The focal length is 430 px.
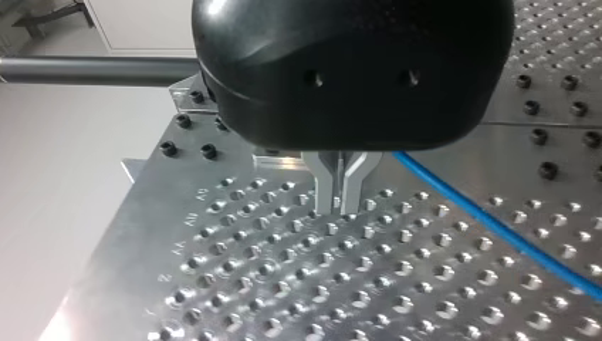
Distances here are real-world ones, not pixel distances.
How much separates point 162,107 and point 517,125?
1383 mm

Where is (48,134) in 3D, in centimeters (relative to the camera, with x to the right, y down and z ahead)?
(-86.5, -16.7, 145.8)

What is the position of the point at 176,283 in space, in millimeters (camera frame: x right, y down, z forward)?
(-68, 52, 227)

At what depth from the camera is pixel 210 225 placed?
0.826ft

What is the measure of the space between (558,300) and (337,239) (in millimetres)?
109

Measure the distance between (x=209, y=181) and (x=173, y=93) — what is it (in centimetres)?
14.7

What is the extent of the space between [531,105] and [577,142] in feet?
0.13

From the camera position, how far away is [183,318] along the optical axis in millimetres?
213

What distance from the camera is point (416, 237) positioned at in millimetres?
232

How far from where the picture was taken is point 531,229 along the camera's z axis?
0.751 ft

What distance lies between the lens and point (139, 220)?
25.9 cm

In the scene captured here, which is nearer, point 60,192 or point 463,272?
point 463,272

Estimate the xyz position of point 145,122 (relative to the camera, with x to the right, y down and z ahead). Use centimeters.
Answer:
(-53.4, -20.4, 144.1)

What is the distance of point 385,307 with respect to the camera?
0.678 ft

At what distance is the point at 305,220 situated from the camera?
24.7 centimetres

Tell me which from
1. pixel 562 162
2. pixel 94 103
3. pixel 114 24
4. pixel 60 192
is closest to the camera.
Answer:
pixel 562 162

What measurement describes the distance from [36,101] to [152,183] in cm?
161.9

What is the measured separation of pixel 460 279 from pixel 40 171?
4.736 ft

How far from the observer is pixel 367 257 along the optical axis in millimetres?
227

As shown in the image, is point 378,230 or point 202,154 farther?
point 202,154

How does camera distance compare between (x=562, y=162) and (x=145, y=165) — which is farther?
(x=145, y=165)

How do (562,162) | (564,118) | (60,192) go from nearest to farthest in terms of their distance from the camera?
1. (562,162)
2. (564,118)
3. (60,192)

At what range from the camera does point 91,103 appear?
1554 mm
